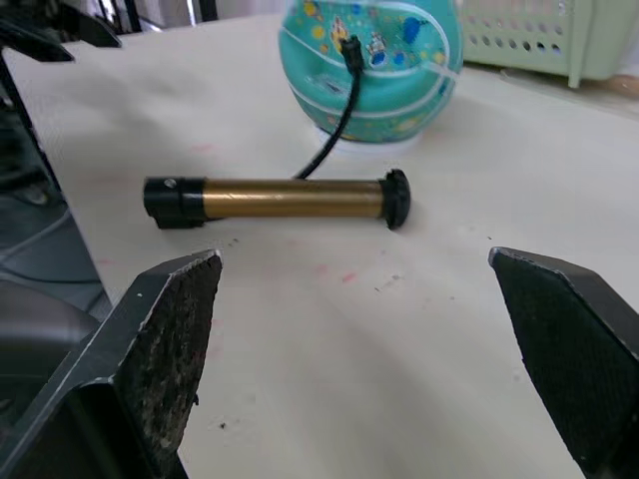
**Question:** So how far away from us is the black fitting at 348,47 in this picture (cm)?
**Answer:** Maybe 33.3 cm.

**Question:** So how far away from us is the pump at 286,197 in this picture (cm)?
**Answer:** Maybe 27.6 cm.

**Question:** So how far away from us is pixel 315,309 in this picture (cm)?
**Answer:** Maybe 24.5 cm.

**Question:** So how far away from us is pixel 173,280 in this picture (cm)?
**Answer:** Maybe 7.2 cm.

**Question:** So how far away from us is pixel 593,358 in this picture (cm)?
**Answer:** Maybe 6.5 cm.

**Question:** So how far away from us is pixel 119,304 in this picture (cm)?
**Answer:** Maybe 6.6 cm.

